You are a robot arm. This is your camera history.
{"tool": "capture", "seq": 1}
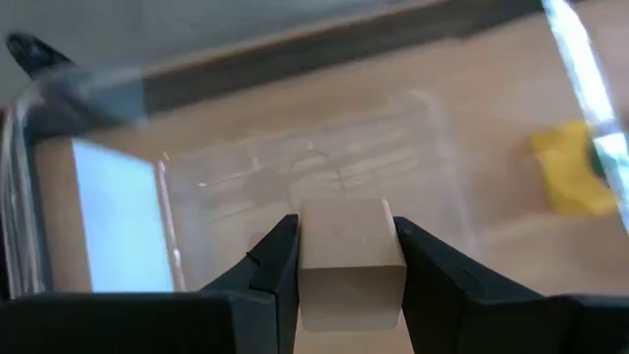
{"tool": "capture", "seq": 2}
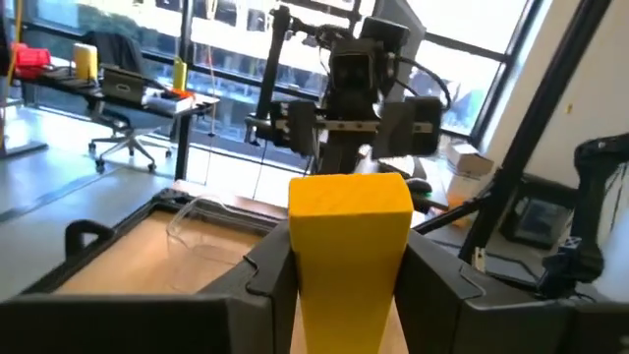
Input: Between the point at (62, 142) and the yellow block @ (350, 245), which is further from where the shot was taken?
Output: The point at (62, 142).
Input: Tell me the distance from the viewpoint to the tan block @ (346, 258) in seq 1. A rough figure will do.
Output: 9 cm.
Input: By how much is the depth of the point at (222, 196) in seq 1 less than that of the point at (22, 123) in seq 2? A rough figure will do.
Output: 297 cm.
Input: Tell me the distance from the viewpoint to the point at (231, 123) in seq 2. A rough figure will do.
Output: 344 cm.
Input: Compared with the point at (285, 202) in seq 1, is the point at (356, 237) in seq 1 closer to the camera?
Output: Yep.
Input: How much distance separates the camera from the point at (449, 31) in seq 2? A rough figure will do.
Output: 323 cm.
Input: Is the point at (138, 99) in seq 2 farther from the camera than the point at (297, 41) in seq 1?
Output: Yep.
